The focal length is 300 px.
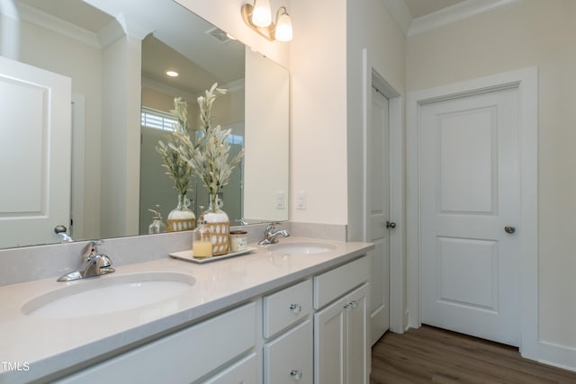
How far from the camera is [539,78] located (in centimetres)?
204

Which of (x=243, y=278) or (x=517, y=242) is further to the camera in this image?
(x=517, y=242)

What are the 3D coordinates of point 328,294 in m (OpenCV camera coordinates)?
(0.16, 0.41, 1.19)

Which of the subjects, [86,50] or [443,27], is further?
[443,27]

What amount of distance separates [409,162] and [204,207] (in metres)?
1.91

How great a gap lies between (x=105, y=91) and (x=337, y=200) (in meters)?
1.22

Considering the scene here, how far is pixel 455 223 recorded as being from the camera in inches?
95.7

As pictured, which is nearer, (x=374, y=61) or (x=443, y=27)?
(x=374, y=61)

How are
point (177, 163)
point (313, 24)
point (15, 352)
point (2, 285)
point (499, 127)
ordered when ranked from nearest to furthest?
point (15, 352)
point (2, 285)
point (177, 163)
point (313, 24)
point (499, 127)

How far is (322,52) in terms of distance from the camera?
1.80 meters

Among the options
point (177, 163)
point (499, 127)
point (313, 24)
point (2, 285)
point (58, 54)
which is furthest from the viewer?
point (499, 127)

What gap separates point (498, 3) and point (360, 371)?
8.97ft

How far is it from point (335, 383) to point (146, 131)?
1311 millimetres

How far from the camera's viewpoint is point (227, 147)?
1.39 meters

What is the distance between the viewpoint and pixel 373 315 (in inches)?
84.5

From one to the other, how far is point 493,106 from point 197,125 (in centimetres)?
225

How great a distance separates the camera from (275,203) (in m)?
1.87

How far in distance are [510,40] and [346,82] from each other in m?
1.48

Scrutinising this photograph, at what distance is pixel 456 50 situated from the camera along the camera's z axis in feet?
7.89

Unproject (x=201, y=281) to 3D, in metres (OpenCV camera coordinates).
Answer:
(-0.25, 0.26, 0.85)

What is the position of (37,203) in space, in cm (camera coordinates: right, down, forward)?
(-77, 4, 91)

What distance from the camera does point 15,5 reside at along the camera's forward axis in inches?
33.9

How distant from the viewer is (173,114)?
130 centimetres
